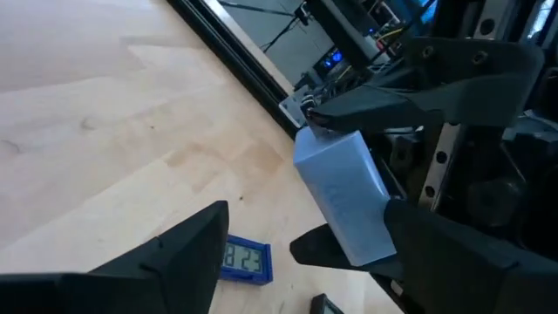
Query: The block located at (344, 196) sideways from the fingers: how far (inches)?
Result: Right 0.6 in
